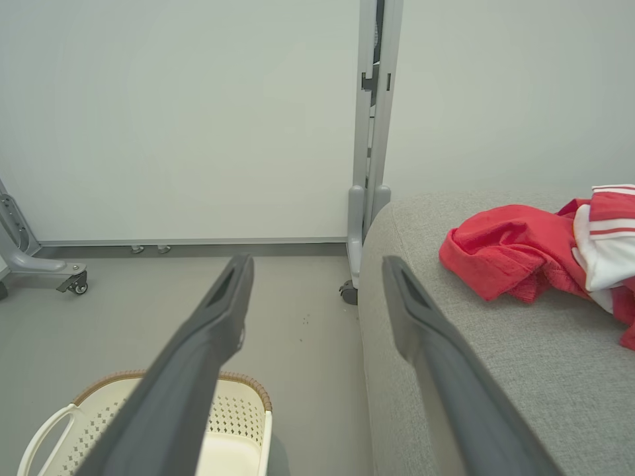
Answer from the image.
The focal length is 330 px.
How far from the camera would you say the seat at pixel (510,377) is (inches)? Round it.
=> Approximately 10 in.
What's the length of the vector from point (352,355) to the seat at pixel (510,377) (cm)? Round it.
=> Estimated: 45 cm.
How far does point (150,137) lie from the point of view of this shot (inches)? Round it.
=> I'd say 30 in.
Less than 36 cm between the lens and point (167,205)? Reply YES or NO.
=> NO
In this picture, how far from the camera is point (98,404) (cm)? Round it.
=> I'd say 47 cm.
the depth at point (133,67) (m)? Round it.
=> Close to 0.68 m.
